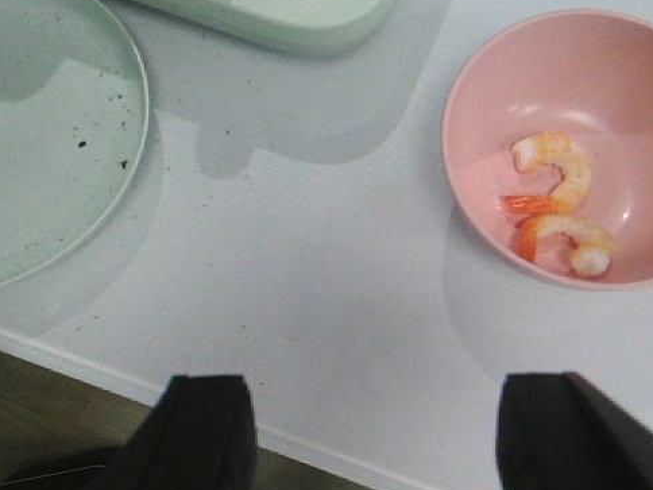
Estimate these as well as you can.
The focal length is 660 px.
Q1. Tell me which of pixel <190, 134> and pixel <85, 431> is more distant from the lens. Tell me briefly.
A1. Pixel <85, 431> is the farther one.

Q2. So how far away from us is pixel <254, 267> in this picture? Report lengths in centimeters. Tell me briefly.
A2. The camera is 34.0 centimetres from pixel <254, 267>.

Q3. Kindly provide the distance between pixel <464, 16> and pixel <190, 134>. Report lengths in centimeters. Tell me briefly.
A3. The distance is about 17.0 centimetres.

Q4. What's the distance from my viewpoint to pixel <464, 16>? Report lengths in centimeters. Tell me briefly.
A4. Around 37.9 centimetres.

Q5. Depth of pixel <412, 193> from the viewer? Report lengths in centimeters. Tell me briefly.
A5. Depth: 34.8 centimetres.

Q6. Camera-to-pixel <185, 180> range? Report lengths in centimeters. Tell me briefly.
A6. Maybe 35.6 centimetres.

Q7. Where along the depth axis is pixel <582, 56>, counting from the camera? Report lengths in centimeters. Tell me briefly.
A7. Estimated at 31.8 centimetres.

